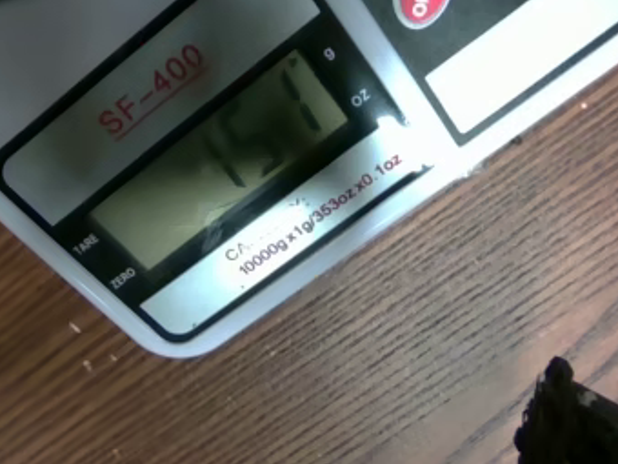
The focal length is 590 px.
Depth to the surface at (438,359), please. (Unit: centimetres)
15.7cm, roughly.
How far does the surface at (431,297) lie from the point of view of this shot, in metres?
0.150m or so.
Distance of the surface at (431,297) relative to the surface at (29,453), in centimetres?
The distance is about 11.2cm.
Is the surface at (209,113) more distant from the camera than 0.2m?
no
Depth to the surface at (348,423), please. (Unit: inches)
Roughly 6.3in from the viewpoint.
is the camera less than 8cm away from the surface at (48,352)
no
